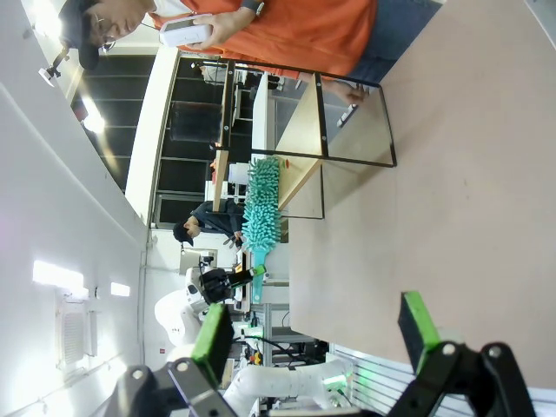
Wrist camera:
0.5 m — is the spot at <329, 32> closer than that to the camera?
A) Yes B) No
B
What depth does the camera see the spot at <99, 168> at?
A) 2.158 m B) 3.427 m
B
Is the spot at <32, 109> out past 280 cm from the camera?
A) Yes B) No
B
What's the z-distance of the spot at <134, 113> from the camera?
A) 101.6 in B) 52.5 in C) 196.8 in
C
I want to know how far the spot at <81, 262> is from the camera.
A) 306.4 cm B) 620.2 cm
A
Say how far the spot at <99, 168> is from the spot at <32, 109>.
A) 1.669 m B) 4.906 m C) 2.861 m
A
